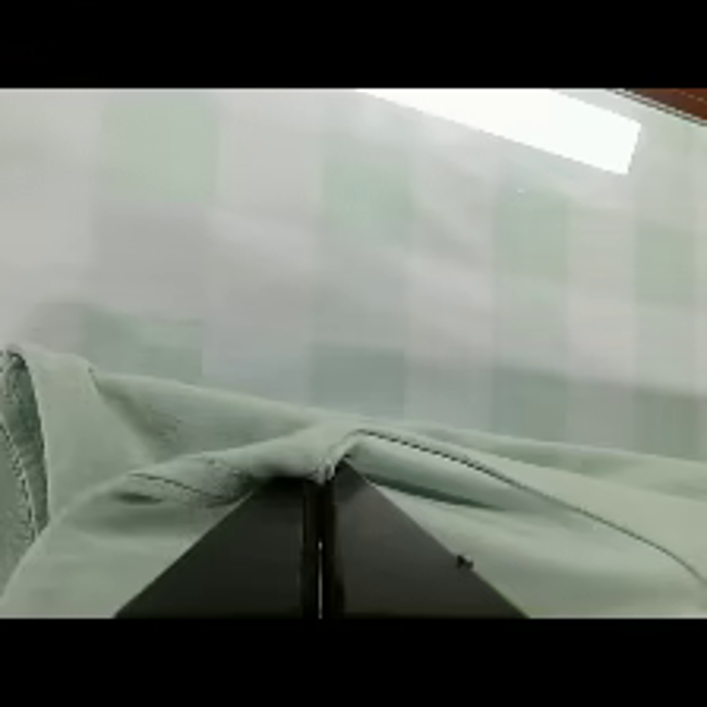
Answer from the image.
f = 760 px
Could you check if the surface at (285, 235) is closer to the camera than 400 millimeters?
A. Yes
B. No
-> A.
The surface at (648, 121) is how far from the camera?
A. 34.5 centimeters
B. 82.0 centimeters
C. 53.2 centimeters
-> A.
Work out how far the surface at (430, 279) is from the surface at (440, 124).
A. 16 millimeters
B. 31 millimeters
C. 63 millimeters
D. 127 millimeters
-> C.
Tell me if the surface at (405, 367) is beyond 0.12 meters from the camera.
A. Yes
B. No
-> A.
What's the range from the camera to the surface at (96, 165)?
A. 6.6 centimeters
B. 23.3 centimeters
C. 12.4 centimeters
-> B.
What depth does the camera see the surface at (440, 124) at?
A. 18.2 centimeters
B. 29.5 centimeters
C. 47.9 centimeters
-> B.
